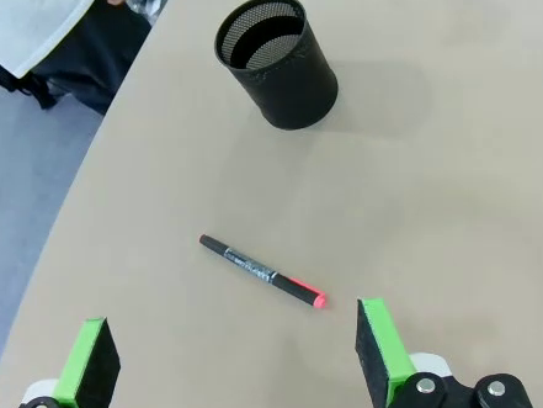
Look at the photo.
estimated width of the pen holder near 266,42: 2.9 in
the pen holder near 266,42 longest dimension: 5.0 in
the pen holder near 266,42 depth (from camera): 16.3 in
